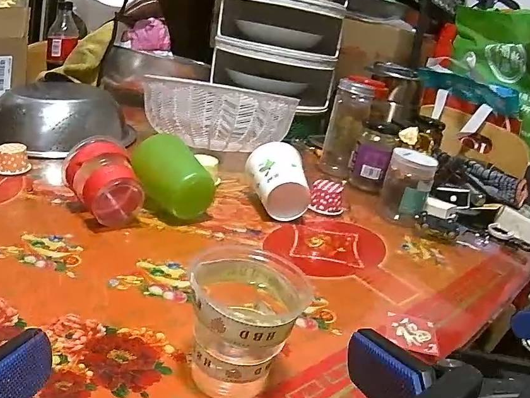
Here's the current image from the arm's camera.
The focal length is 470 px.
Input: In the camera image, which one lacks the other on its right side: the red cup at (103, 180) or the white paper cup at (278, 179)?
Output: The white paper cup
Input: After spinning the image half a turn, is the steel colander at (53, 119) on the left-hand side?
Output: No
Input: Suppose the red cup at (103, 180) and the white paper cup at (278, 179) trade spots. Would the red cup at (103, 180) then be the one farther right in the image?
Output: Yes
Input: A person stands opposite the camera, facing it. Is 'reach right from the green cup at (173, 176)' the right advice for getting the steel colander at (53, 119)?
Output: Yes
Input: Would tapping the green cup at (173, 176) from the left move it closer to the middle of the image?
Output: Yes
